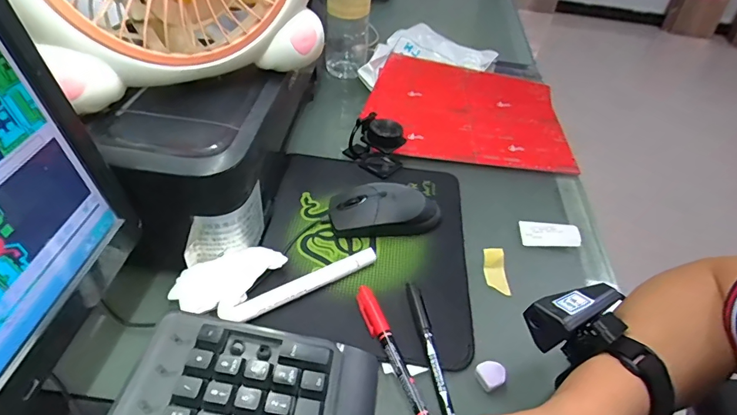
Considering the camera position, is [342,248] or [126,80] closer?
[126,80]

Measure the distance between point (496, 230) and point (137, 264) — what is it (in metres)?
0.342

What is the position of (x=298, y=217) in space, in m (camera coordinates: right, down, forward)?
(-0.071, 0.010, 0.440)

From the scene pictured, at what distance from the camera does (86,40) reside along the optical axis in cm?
28.6

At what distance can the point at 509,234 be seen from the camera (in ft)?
1.470

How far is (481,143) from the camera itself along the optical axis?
562mm

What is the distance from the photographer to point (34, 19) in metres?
0.266

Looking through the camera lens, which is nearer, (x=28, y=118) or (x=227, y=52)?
(x=28, y=118)

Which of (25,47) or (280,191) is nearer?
(25,47)

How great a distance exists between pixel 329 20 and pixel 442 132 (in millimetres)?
238

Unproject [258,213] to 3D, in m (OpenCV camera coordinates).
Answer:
(-0.096, 0.005, 0.379)

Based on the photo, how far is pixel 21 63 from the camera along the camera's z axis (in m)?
0.227

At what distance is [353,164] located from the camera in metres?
0.513

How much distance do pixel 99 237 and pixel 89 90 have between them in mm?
103

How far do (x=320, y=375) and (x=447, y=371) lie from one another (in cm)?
10.1

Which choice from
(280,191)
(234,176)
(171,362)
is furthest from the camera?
(280,191)

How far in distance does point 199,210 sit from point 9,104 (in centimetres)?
12.9

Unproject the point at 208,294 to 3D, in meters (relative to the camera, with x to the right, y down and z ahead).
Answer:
(-0.131, 0.071, 0.353)

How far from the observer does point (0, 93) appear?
217 millimetres

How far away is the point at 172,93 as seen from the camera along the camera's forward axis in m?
0.354

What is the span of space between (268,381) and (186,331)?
7.0 centimetres

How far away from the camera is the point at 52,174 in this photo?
250 millimetres

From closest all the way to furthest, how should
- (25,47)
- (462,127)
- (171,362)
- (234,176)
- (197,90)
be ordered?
(25,47)
(171,362)
(234,176)
(197,90)
(462,127)
